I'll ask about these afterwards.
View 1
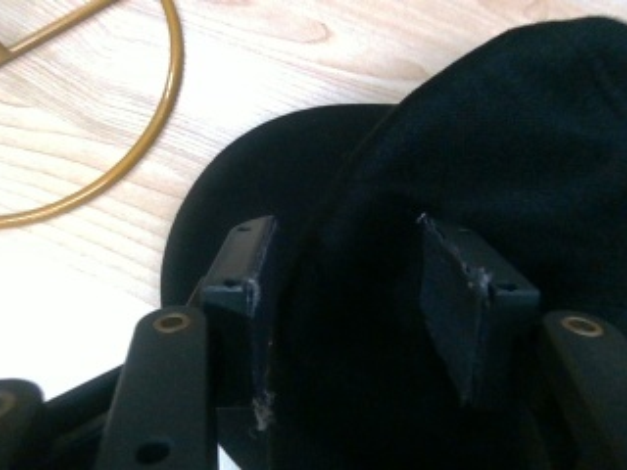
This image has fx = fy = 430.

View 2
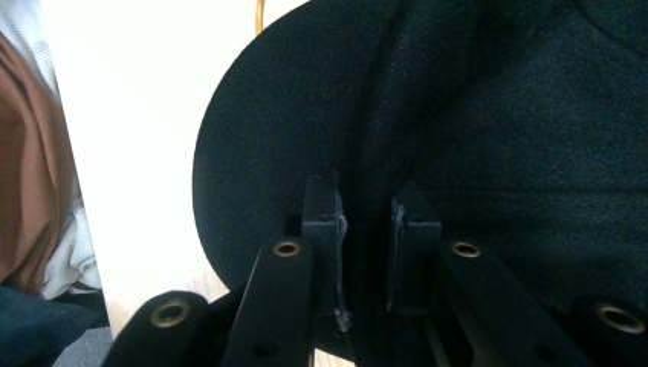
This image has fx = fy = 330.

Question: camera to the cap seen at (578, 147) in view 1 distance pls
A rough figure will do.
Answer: 5 inches

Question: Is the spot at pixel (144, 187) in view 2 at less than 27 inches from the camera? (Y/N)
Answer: Y

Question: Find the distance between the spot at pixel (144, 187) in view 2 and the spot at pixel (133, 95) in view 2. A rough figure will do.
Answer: 4 inches

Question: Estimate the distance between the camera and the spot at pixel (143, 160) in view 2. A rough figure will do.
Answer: 14 inches

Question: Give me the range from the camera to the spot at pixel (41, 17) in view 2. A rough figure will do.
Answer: 13 inches

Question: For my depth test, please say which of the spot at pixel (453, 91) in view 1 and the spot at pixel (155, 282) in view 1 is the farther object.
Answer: The spot at pixel (155, 282) in view 1

